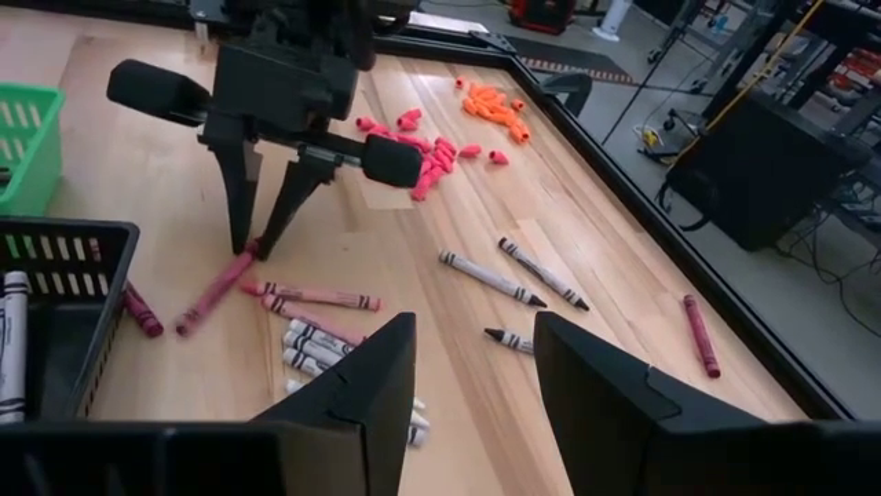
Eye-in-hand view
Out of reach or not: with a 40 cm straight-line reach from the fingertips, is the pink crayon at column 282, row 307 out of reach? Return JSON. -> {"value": false}
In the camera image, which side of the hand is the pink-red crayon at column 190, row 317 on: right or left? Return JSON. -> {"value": "left"}
